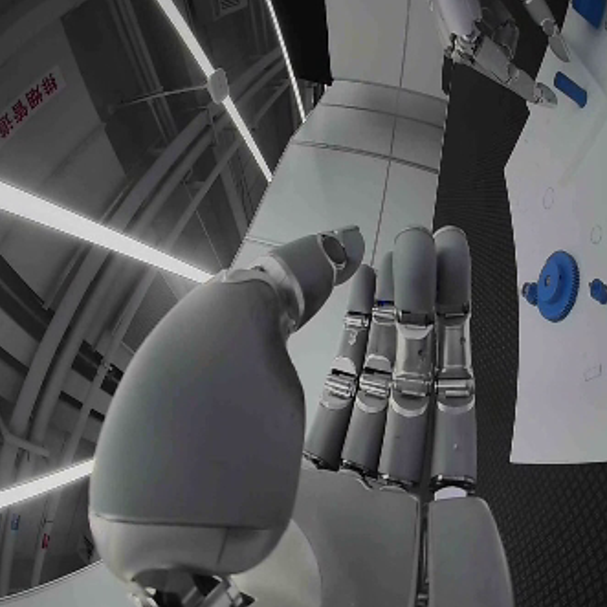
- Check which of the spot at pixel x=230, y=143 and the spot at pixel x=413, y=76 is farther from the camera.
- The spot at pixel x=230, y=143 lies farther out.
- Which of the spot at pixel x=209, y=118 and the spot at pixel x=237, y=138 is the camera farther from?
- Farther: the spot at pixel x=237, y=138
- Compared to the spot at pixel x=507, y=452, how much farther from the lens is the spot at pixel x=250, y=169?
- Just about 332 cm.
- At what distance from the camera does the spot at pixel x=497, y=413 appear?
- Around 27 cm.
